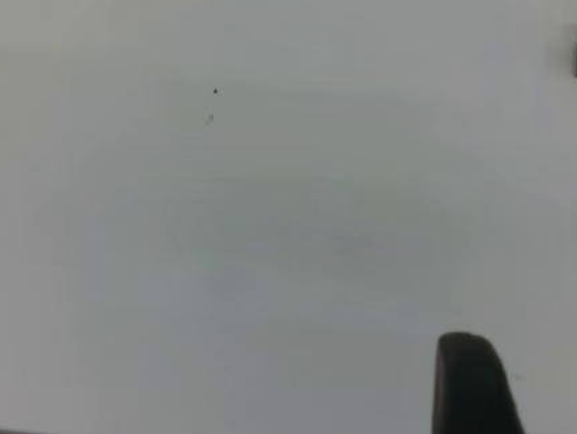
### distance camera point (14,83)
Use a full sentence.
Point (14,83) lies at roughly 0.535 metres from the camera.

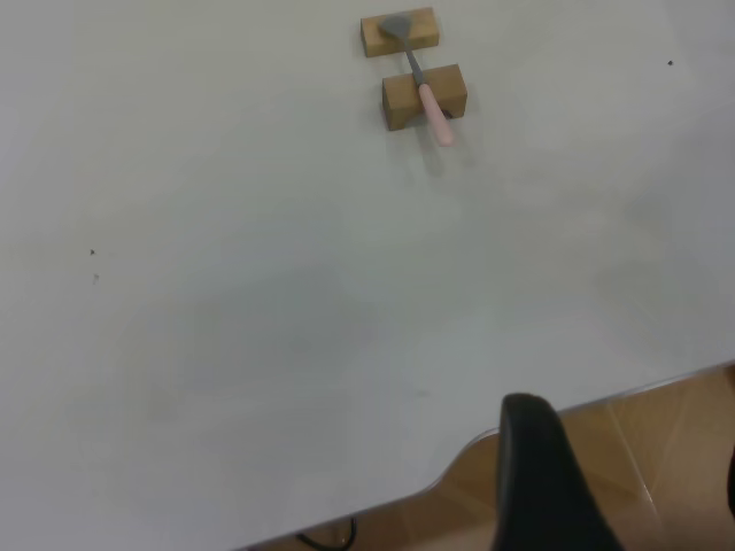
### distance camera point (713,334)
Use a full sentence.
Point (713,334) lies at roughly 0.465 metres from the camera.

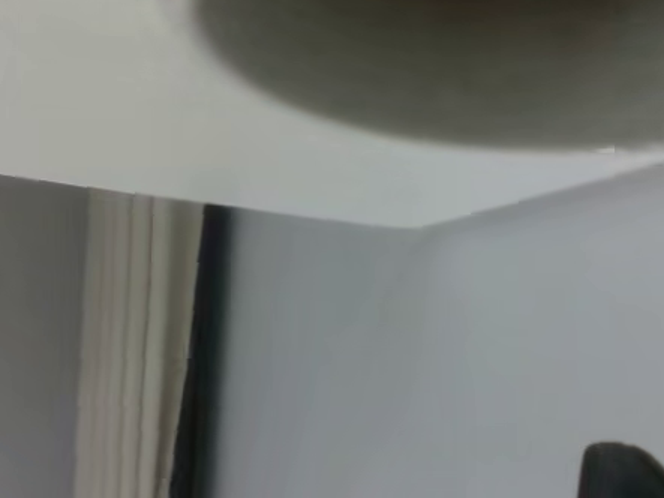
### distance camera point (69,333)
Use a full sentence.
Point (69,333) lies at roughly 1.406 metres from the camera.

